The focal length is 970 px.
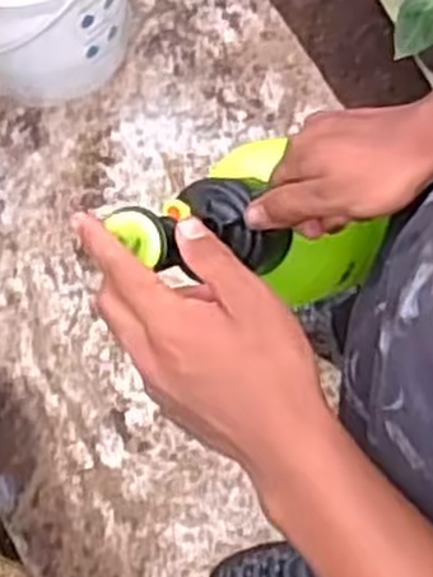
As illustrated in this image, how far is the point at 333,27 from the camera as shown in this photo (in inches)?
65.10

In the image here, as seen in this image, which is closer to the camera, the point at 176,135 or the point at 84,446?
the point at 84,446

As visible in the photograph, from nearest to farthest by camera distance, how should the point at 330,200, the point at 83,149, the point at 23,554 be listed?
the point at 330,200
the point at 23,554
the point at 83,149

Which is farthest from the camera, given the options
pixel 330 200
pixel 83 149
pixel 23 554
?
pixel 83 149

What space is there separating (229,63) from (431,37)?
52.7 centimetres

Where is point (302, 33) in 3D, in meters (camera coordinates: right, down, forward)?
(0.151, -0.445, 1.657)

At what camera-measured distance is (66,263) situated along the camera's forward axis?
4.983 feet

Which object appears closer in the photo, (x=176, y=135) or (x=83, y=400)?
(x=83, y=400)

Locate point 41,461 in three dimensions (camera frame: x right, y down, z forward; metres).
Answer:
(-0.253, 0.247, 1.445)

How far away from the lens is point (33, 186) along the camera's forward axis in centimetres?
157.1

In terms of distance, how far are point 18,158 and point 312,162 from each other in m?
1.07

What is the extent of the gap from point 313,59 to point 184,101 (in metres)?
0.24

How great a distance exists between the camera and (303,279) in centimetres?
71.2

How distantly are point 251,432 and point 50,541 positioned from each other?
3.331 feet

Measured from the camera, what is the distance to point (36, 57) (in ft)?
4.72

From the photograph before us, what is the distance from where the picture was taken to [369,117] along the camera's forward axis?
1.934 ft

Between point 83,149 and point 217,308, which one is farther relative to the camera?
point 83,149

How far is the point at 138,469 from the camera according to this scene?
1.43 m

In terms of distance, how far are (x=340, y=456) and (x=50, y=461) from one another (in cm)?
103.9

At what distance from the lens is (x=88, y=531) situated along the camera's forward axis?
56.00 inches

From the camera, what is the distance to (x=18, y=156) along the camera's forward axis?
157.6cm

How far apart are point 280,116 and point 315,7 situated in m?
0.23

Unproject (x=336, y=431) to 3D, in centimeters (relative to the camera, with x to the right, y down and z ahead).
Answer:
(5.7, 6.6, 46.9)
